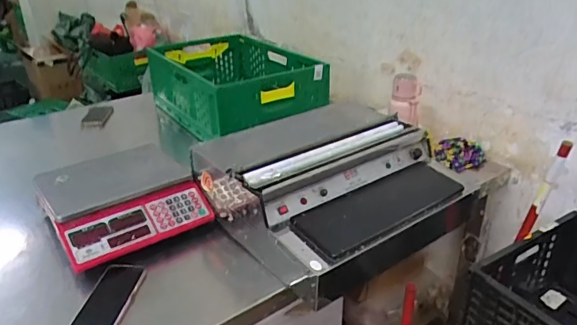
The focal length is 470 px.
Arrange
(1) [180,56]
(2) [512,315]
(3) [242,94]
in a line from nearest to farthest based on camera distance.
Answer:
1. (2) [512,315]
2. (3) [242,94]
3. (1) [180,56]

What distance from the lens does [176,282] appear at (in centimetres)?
88.9

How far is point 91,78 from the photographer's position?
8.928 feet

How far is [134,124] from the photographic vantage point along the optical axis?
164.9 cm

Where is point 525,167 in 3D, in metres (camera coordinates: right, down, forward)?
(0.569, 0.012, 1.119)

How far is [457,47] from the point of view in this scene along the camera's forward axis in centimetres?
105.2

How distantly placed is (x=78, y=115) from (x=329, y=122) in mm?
1032

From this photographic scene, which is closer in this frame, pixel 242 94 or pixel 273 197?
pixel 273 197

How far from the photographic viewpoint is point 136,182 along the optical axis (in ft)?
3.702

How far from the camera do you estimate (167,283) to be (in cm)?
88.8

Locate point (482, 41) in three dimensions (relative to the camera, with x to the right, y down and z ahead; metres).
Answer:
(0.449, -0.280, 1.078)

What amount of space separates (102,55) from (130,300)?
187.7 centimetres

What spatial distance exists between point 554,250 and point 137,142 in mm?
1346

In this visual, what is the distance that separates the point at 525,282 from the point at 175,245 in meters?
0.786

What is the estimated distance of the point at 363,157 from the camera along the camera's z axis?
3.033 ft

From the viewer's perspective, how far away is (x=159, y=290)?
0.876 metres

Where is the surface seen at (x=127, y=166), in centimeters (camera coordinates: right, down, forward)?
(-38.6, 1.0, 111.4)

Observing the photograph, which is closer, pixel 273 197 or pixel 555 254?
pixel 273 197

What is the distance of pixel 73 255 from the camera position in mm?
883

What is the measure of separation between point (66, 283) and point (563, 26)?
1187 mm

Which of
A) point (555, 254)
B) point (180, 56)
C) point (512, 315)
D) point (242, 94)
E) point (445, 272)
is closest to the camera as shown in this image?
point (512, 315)

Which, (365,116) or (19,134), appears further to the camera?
(19,134)

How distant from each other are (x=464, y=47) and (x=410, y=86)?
145 mm
